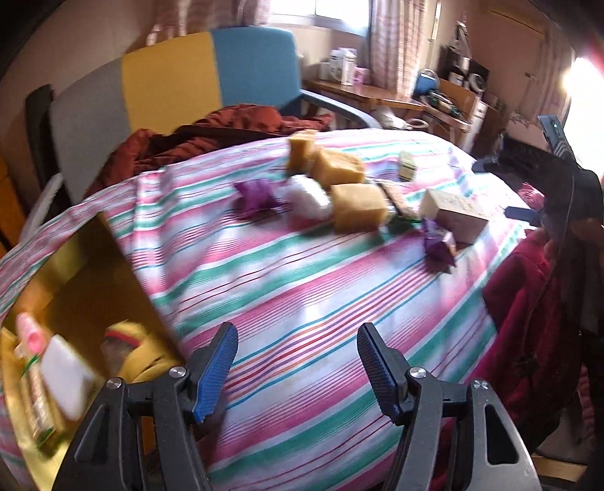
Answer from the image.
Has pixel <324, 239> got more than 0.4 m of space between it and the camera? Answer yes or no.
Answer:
No
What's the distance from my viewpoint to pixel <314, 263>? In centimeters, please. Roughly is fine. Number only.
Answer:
25
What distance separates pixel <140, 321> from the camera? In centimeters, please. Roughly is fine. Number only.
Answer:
19
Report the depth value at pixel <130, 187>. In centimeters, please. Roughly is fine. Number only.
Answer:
34
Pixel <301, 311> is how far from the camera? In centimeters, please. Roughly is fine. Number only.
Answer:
21
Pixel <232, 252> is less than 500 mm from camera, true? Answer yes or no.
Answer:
Yes
